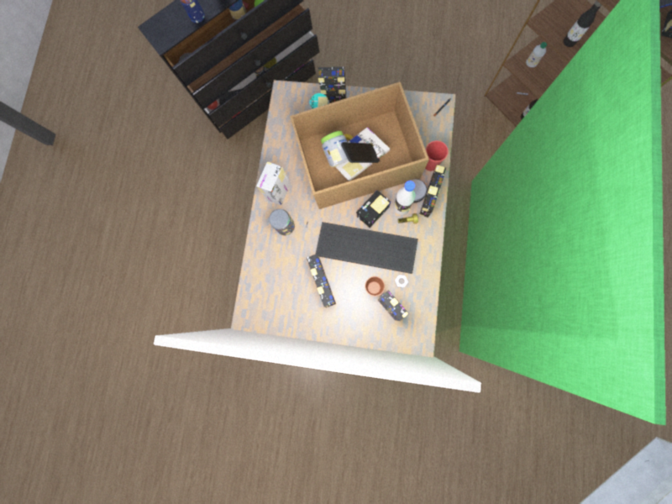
1. Estimate how far from the lens pixel column 257, row 136 is. Report lengths in cm. Number only.
241
2. how far is it the box @ column 333, row 83 to pixel column 458, row 158
Report lengths in cm. Number only.
126
3. Tell me how far it is between pixel column 553, row 391 and pixel column 382, row 248. Report lengths in cm. Number only.
148
4. Estimate the camera's range to pixel column 553, row 391. Report lengths in cm. Number only.
203
